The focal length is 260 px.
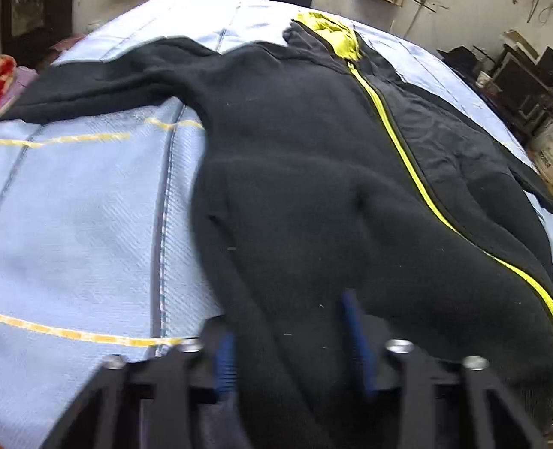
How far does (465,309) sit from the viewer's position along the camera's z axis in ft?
0.333

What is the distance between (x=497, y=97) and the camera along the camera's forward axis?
3.069 ft

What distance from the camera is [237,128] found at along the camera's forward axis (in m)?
0.186

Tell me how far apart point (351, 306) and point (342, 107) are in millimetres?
206

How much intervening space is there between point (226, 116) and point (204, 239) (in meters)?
0.109

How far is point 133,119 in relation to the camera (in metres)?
0.182

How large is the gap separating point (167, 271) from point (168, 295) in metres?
0.013

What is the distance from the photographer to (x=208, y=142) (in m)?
0.175

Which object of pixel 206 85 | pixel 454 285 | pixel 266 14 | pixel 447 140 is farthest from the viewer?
pixel 266 14

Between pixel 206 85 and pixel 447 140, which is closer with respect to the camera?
pixel 206 85

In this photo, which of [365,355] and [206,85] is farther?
[206,85]

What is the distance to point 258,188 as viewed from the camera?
0.144 metres

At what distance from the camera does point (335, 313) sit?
10.9cm

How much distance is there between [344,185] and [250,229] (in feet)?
0.218

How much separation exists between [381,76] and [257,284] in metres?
0.350

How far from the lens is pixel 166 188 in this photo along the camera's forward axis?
14.9cm

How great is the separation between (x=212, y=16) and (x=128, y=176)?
0.463m

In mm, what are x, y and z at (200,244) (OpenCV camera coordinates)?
(-37, 10, 126)

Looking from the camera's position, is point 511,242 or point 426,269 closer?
point 426,269

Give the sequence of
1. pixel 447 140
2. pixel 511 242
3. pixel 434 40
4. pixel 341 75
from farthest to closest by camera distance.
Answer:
pixel 434 40
pixel 341 75
pixel 447 140
pixel 511 242

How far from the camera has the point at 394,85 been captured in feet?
1.031

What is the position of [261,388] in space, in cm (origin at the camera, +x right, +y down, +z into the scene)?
(-0.7, 6.1, 8.5)

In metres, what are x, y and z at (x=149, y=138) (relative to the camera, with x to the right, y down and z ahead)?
(-0.094, -0.063, 0.171)
